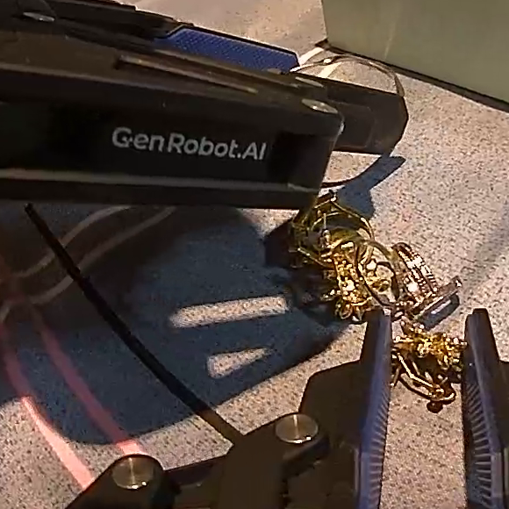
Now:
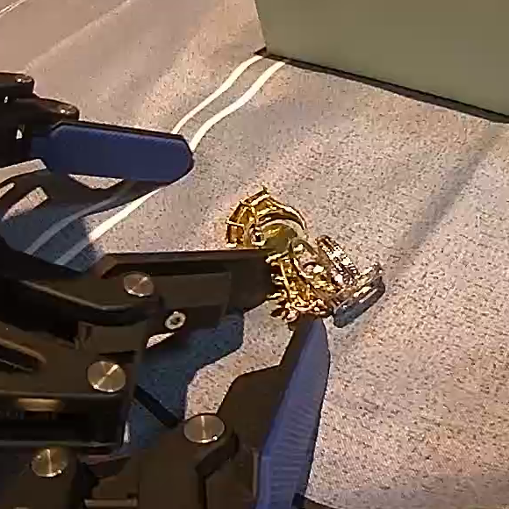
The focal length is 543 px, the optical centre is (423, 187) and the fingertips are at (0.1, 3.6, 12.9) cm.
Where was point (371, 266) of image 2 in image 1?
[447, 278]
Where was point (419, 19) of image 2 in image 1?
[490, 22]
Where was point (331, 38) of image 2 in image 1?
[398, 34]
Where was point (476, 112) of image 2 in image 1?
out of view
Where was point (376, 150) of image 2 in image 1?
[447, 155]
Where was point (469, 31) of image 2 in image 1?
out of view
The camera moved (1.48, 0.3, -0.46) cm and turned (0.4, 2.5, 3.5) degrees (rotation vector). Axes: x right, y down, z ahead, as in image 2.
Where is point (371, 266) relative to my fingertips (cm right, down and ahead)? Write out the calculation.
Same point in image 1: (447, 278)
Lens distortion: small
With the camera's turn undone = (447, 278) rotated by (-0.4, -2.5, -3.5) degrees = (429, 281)
Shift in x = 429 - 371 = 58 px
Pixels from centre = 429 - 423 = 6 px
Depth = (focal length * move right - pixels from centre * move ahead) / shift = (543 * 1.48 - 6 * (-0.46)) / 58 = (803.64 - (-2.76)) / 58 = 806.4 / 58 = 13.9 cm
Right of the camera = (x - centre x) * depth / focal length = (371 - 423) * 13.9 / 543 = -1.3 cm
Down from the camera = (y - centre y) * depth / focal length = (266 - 187) * 13.9 / 543 = 2.0 cm
Offset = (right, down, depth) - fingertips = (-1.3, 2.0, 13.9) - (0.1, 3.6, 12.9) = (-1.4, -1.6, 1.0) cm
Between the fingers? maybe
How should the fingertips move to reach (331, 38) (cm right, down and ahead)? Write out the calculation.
Same point in image 1: (398, 34)
Lens distortion: too large to triangulate
Estimated depth: about 20.5 cm
Right of the camera: about -3.6 cm
Down from the camera: about -5.9 cm
Offset = (right, down, depth) - fingertips = (-3.6, -5.9, 20.5) - (0.1, 3.6, 12.9) = (-3.7, -9.5, 7.6) cm
Between the fingers? no
